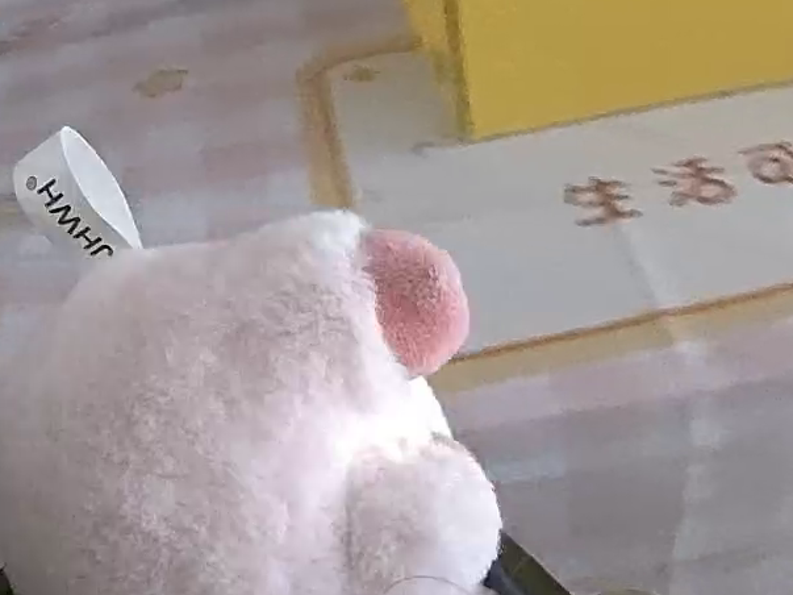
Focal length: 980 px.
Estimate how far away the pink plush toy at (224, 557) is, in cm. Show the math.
True size ≈ 5.3 cm
Edges: (16, 592), (500, 512)
Apparent size = √((500 − 16)² + (592 − 512)²) = 491 px
Distance = focal length × true size / apparent size = 980 × 5.3 / 491 = 10.6 cm
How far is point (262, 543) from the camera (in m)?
0.10
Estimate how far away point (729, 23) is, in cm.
34.0
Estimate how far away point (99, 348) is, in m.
0.10
